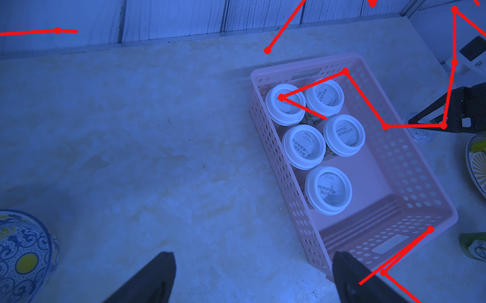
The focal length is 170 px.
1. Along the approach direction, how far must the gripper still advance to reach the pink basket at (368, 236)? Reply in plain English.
For the fingertips to be even with the pink basket at (368, 236), the arm must advance 15.6 cm.
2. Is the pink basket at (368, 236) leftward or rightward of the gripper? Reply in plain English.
To grasp the pink basket at (368, 236), the jaws have to slide right.
